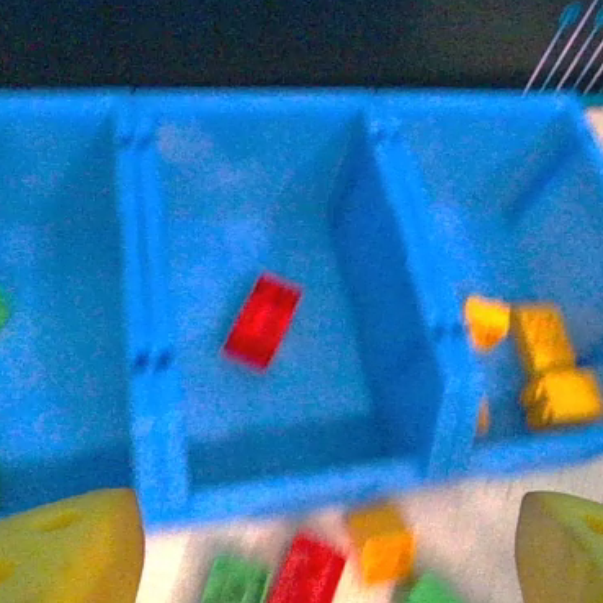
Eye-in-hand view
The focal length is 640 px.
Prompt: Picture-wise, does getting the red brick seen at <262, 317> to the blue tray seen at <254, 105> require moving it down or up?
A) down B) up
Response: B)

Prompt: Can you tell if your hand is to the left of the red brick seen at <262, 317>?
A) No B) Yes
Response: A)

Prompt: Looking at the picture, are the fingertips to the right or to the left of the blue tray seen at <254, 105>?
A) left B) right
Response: B)

